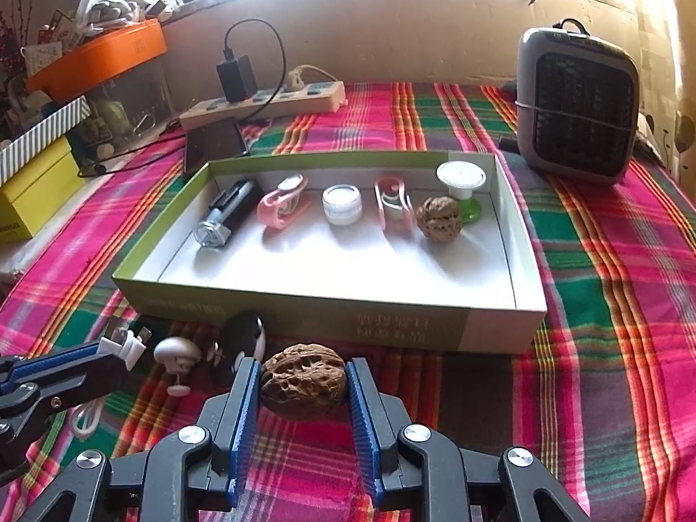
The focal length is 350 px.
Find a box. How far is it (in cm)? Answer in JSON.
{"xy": [316, 280], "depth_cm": 21.2}
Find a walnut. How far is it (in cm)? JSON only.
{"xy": [303, 381], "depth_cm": 10.6}
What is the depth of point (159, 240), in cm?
23.8
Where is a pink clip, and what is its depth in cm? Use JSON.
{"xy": [281, 206], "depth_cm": 24.3}
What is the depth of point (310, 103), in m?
0.42
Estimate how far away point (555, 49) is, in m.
0.17
